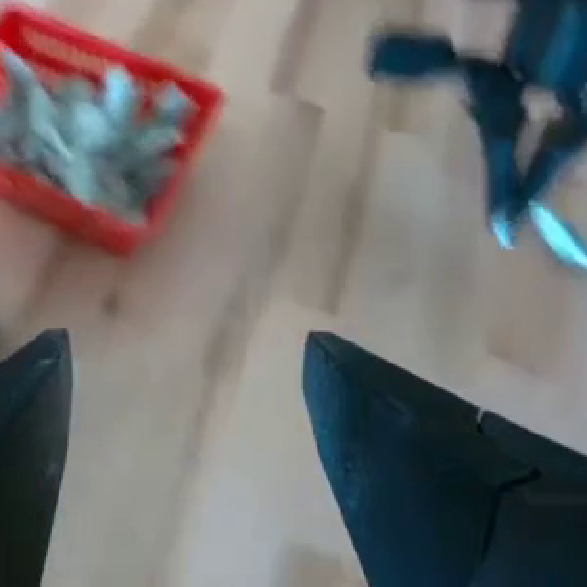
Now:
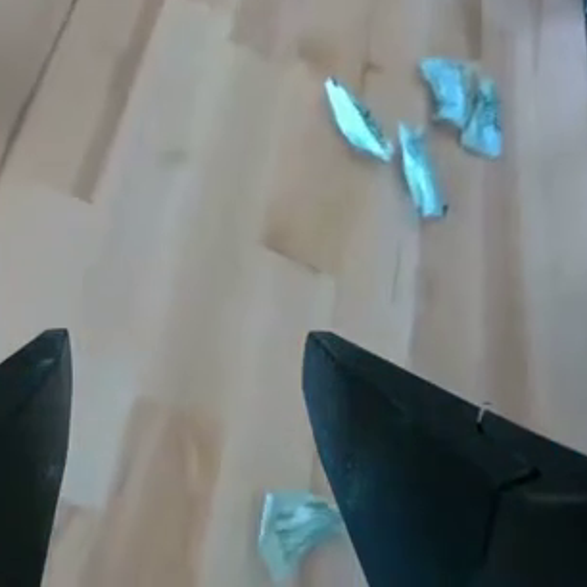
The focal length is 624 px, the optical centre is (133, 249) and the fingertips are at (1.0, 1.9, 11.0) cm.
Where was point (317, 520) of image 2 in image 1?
out of view
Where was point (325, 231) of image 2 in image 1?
[539, 338]
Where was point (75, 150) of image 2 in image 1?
[321, 273]
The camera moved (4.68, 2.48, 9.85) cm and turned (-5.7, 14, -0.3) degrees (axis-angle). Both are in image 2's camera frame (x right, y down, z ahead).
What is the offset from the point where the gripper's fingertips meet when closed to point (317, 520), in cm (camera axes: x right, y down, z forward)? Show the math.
Match in image 1: out of view, so can't triangulate
Depth ≈ 25.8 cm
Right of the camera = (x − centre x) × depth / focal length = (317 − 133) × 25.8 / 624 = 7.6 cm
Down from the camera = (y − centre y) × depth / focal length = (520 − 249) × 25.8 / 624 = 11.2 cm
Offset = (right, down, depth) − fingertips = (7.6, 11.2, 25.8) − (1.0, 1.9, 11.0) = (6.6, 9.3, 14.8) cm
Between the fingers? no
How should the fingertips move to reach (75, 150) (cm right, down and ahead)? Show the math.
Match in image 1: (321, 273)
Lens distortion: small
Without the rotation = (321, 273) rotated by (5.7, -14, 0.3) degrees = (163, 211)
Disparity in x = 163 − 75 = 88 px
Pixels from centre = 163 − 133 = 30 px
Depth = (focal length × move right − pixels from centre × move ahead) / disparity = (624 × 4.68 − 30 × 9.85) / 88 = (2920.32 − 295.5) / 88 = 2624.82 / 88 = 29.8 cm
Right of the camera = (x − centre x) × depth / focal length = (75 − 133) × 29.8 / 624 = -2.8 cm
Down from the camera = (y − centre y) × depth / focal length = (150 − 249) × 29.8 / 624 = -4.7 cm
Offset = (right, down, depth) − fingertips = (-2.8, -4.7, 29.8) − (1.0, 1.9, 11.0) = (-3.8, -6.6, 18.8) cm
Between the fingers? no
